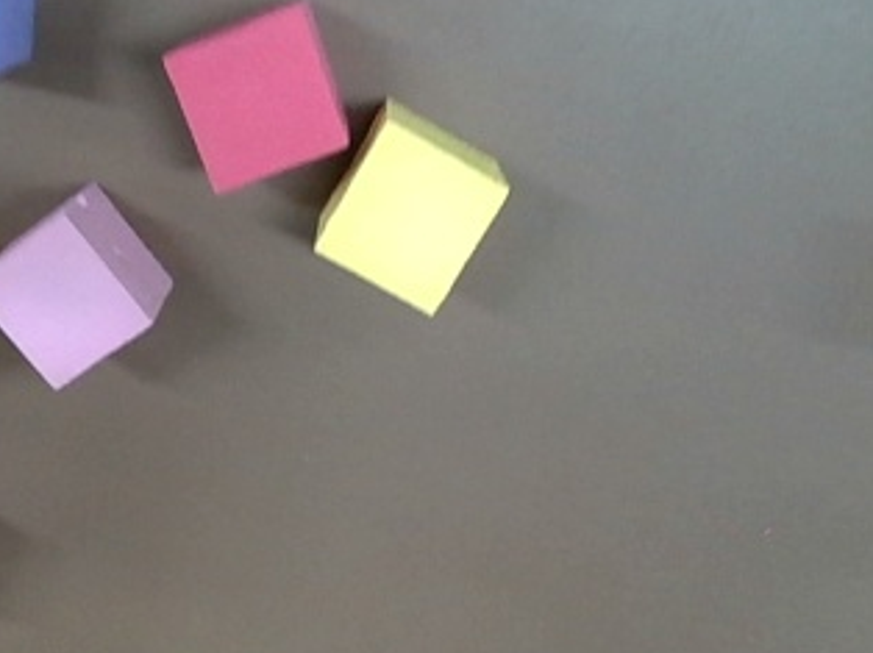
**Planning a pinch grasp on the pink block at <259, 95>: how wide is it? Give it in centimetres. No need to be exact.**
6cm

